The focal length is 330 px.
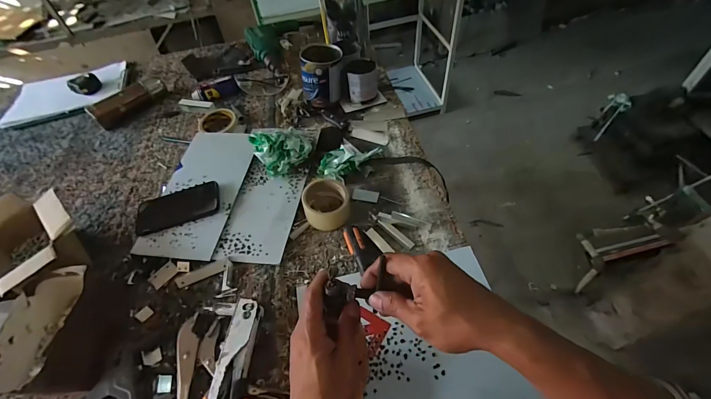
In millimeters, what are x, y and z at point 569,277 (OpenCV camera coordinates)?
(948, 345, 1483)

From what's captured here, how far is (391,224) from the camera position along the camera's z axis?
0.602 m

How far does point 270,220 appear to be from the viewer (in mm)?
619

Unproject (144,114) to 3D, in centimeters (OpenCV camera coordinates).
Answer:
(-59.1, -23.7, 90.5)

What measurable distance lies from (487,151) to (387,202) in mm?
1634

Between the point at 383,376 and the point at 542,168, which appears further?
the point at 542,168

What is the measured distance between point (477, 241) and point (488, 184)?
452 mm

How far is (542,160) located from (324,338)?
2.010 m

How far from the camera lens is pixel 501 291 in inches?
62.04

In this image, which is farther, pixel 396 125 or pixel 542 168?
pixel 542 168

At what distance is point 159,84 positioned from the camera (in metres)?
0.930

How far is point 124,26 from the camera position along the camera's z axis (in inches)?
71.27

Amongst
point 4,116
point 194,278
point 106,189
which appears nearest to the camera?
point 194,278

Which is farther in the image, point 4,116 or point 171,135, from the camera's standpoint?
point 4,116

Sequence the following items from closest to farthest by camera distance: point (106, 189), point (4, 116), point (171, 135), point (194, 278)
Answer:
point (194, 278), point (106, 189), point (171, 135), point (4, 116)

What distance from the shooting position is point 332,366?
31.1 cm

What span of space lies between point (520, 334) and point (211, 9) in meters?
2.282

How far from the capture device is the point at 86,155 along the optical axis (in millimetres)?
830

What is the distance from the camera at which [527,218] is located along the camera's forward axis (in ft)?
5.647

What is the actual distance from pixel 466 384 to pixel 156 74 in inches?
46.93

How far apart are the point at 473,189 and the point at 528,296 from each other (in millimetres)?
695

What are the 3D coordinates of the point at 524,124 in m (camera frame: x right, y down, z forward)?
(1.040, -0.465, 2.049)

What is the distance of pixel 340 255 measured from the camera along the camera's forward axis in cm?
58.5
